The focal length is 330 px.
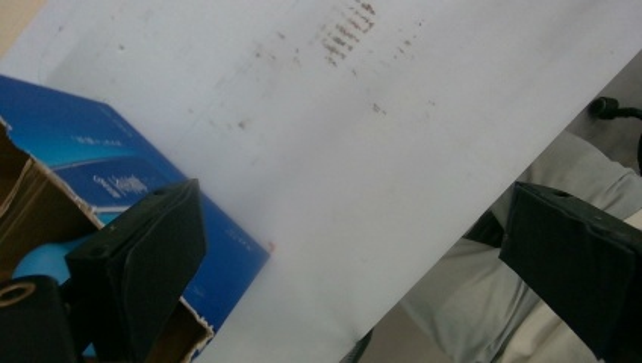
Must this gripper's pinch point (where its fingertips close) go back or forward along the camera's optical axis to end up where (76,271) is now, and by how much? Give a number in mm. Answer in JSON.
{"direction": "back", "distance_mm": 55}

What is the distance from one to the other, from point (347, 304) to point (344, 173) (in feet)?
0.483

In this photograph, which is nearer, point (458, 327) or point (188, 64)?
point (188, 64)

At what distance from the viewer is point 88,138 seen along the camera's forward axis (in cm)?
26.4

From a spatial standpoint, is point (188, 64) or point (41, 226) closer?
point (41, 226)

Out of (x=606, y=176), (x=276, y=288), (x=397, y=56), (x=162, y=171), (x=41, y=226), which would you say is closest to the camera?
(x=41, y=226)

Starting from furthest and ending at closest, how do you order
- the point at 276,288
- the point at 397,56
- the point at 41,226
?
the point at 276,288
the point at 397,56
the point at 41,226

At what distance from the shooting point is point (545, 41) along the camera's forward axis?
1.109 feet

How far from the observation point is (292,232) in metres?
0.362

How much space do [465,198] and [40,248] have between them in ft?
1.200

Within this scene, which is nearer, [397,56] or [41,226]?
[41,226]

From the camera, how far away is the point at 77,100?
30.5cm

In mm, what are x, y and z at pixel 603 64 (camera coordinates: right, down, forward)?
(292, -122, 338)

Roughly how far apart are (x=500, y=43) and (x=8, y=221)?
17.37 inches

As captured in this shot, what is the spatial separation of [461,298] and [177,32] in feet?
1.674

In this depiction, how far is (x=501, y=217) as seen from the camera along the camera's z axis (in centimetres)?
55.1

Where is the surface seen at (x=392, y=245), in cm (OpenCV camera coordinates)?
(7.8, 7.0, 36.0)

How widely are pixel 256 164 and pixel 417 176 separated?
6.83 inches

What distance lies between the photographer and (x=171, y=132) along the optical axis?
1.172 ft

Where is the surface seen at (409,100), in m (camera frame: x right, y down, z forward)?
(0.093, -0.086, 0.347)

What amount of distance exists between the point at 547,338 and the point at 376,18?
0.469m

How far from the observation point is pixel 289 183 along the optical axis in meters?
0.358

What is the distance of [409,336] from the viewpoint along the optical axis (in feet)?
3.188

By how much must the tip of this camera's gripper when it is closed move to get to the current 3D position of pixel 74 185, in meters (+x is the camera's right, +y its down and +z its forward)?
(-0.163, -0.005, 0.089)

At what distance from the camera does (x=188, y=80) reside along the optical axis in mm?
352

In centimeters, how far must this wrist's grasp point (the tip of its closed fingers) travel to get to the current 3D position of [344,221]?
24.9

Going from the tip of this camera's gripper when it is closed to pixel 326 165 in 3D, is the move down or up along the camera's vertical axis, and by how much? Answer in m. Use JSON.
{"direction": "up", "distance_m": 0.025}
